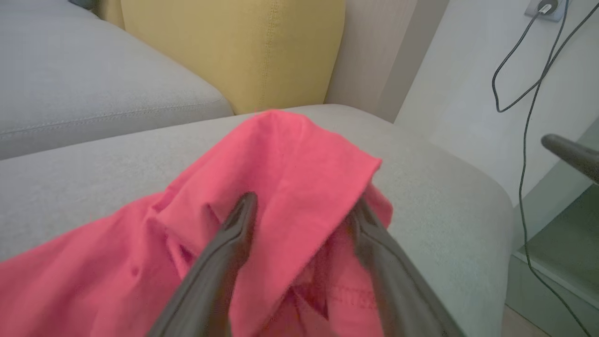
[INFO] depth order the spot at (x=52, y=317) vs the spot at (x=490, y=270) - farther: the spot at (x=490, y=270)
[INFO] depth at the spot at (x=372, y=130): 510 mm
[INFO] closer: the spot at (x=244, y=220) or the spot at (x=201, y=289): the spot at (x=201, y=289)
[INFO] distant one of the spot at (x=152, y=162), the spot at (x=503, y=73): the spot at (x=503, y=73)
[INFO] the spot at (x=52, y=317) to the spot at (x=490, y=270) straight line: 398 mm
